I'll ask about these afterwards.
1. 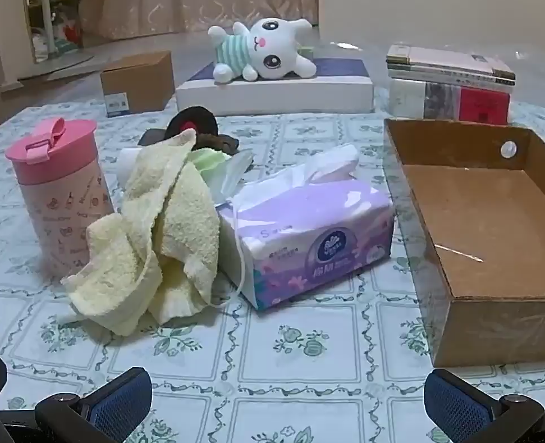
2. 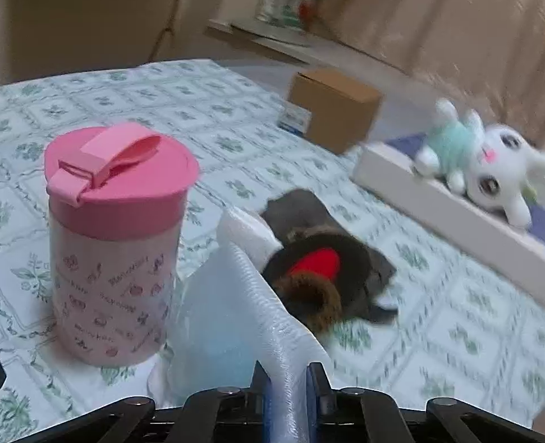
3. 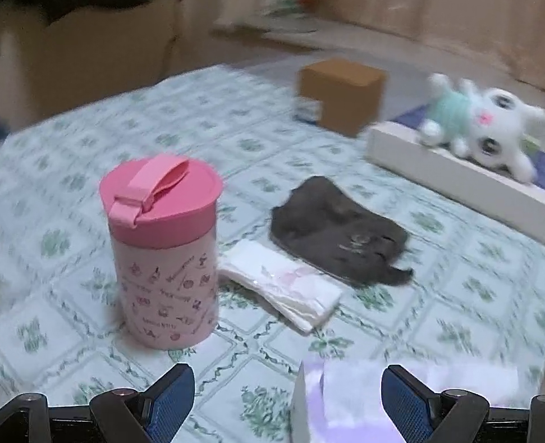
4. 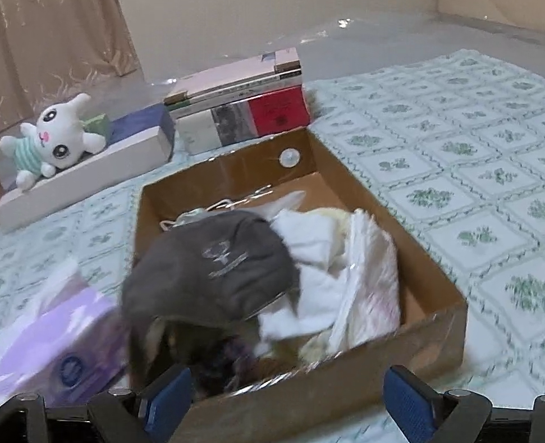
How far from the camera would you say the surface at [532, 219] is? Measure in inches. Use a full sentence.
The camera sees the surface at [532, 219] at a depth of 14.4 in.
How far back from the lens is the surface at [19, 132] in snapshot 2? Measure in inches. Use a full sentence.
Along the camera's viewing axis, the surface at [19, 132] in snapshot 2 is 18.1 in out.
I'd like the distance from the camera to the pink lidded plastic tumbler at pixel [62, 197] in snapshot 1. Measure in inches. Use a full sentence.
The photo places the pink lidded plastic tumbler at pixel [62, 197] in snapshot 1 at a depth of 13.2 in.
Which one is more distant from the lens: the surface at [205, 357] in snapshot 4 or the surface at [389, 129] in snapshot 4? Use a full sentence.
Depth comparison of the surface at [205, 357] in snapshot 4 and the surface at [389, 129] in snapshot 4: the farther is the surface at [389, 129] in snapshot 4.
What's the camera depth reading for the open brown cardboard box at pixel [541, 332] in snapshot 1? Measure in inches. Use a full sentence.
The distance from the camera to the open brown cardboard box at pixel [541, 332] in snapshot 1 is 9.2 in.
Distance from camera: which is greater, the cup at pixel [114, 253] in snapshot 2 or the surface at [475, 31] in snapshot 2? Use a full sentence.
Between the surface at [475, 31] in snapshot 2 and the cup at pixel [114, 253] in snapshot 2, the one that lies farther from the camera is the surface at [475, 31] in snapshot 2.
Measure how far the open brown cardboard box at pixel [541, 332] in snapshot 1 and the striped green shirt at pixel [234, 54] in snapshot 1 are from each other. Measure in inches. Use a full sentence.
Measured point to point, the open brown cardboard box at pixel [541, 332] in snapshot 1 and the striped green shirt at pixel [234, 54] in snapshot 1 are 25.7 in apart.
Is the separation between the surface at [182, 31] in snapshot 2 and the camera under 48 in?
no
